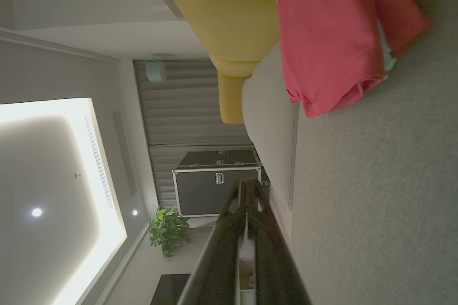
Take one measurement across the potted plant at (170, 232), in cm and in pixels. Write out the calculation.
True size: about 61.4 cm
Edge pixels: (155, 218), (182, 243)
Size in pixels = sqrt((182 - 155)^2 + (243 - 218)^2) = 37 px
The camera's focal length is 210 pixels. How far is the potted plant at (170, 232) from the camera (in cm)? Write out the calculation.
Distance from the camera = focal length * true size / size in pixels = 210 * 61.4 / 37 = 348.5 cm
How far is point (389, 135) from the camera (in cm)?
15.0
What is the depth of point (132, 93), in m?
3.365
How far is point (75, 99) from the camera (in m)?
2.403
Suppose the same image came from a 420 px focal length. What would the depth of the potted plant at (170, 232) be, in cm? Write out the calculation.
Distance from the camera = focal length * true size / size in pixels = 420 * 61.4 / 37 = 697.0 cm
